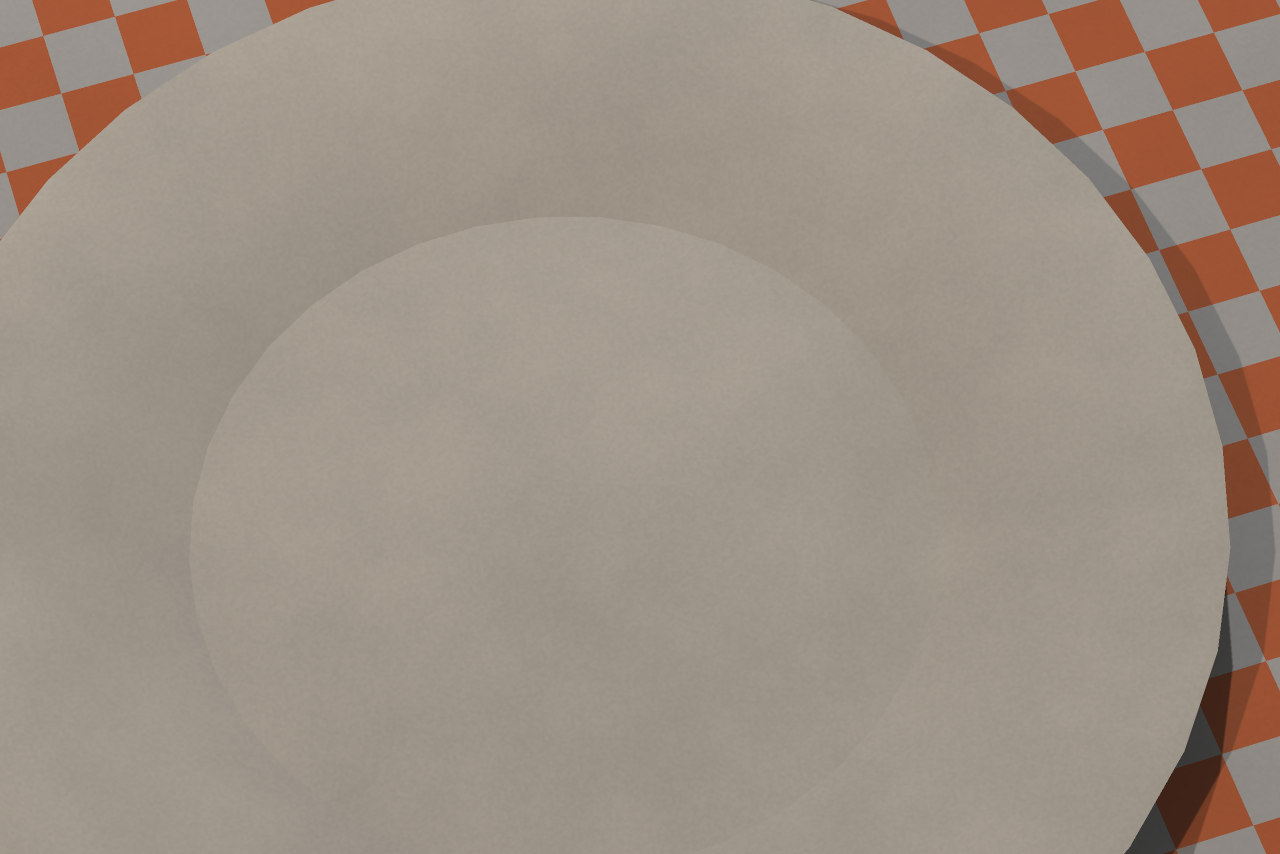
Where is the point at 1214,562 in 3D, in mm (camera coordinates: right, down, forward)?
(91, 21, 640)

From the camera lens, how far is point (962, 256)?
674 millimetres

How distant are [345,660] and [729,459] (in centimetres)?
7.2

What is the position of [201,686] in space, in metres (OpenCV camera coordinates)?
(-0.070, 0.041, 0.642)

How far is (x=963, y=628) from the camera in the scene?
0.644 m

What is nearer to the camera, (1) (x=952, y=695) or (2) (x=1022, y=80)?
(1) (x=952, y=695)

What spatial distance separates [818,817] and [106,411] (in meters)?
0.136

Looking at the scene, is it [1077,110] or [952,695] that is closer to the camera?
[952,695]

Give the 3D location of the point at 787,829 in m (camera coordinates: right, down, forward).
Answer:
(0.023, 0.063, 0.628)

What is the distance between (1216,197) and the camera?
0.693 m

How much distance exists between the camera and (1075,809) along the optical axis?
62.0 centimetres

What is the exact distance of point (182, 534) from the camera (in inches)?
25.85

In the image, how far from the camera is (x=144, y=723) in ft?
2.080

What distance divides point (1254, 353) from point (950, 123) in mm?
64

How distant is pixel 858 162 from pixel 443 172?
71 mm

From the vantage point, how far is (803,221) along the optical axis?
68.2 cm

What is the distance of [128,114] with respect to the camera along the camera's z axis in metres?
0.685

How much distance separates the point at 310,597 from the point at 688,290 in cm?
8.4

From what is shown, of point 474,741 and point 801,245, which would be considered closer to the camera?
point 474,741

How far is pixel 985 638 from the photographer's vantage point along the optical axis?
2.106ft

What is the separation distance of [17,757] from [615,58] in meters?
0.162
